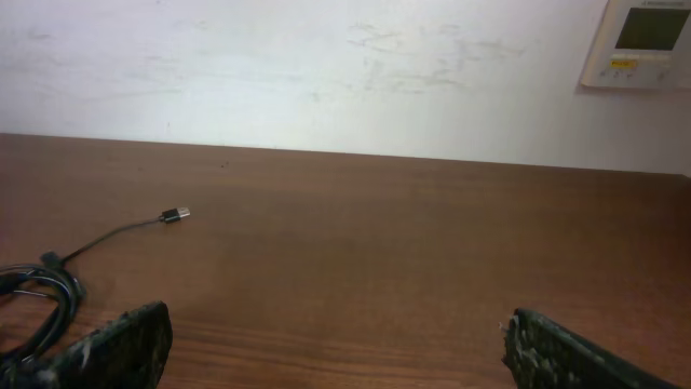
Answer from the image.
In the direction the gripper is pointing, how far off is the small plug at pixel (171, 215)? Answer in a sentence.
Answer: Along the gripper's pointing direction, the small plug at pixel (171, 215) lies ahead of the fingertips by 30.4 cm.
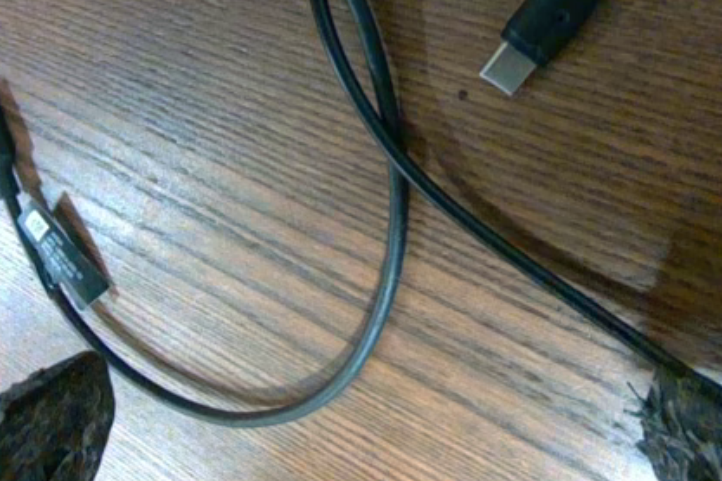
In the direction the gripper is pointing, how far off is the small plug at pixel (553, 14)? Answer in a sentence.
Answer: Along the gripper's pointing direction, the small plug at pixel (553, 14) lies ahead of the fingertips by 2.6 cm.
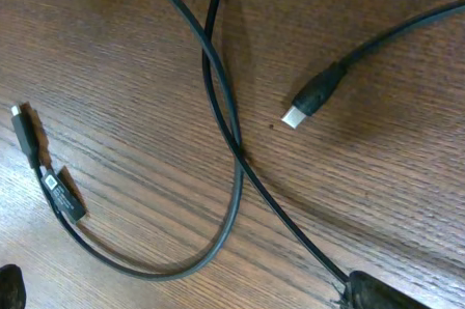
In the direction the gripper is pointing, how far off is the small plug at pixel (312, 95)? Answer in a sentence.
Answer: Along the gripper's pointing direction, the small plug at pixel (312, 95) lies ahead of the fingertips by 5.4 cm.
